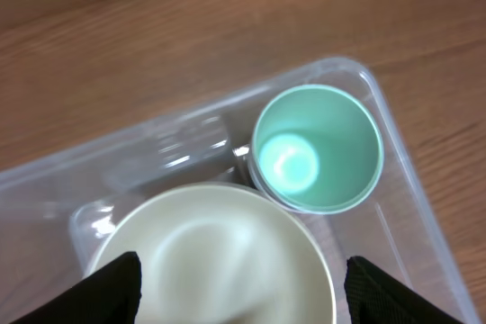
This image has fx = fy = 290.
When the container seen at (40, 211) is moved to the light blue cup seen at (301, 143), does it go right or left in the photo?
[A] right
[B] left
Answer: A
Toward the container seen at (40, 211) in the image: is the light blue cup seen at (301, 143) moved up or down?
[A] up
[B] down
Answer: B
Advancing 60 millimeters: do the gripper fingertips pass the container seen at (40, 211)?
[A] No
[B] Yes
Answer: A
